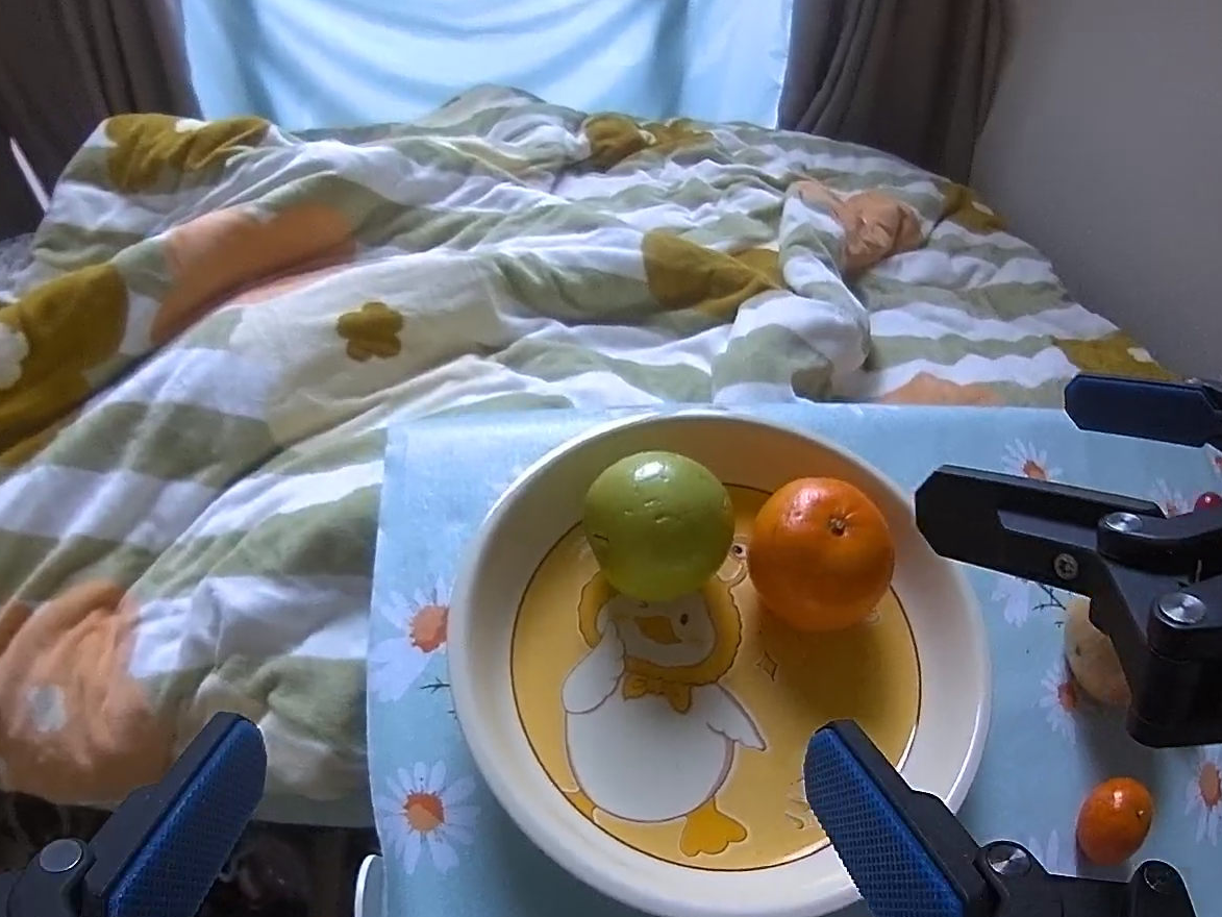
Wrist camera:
> Can I get the width of the green apple @ (655, 517) (centimetres)? Leave out the unit.
5.1
> camera to the green apple @ (655, 517) distance pls
(in centimetres) Leave out the unit.
21.1
> distance camera the large orange @ (823, 550)
(in centimetres) Leave out the unit.
20.7
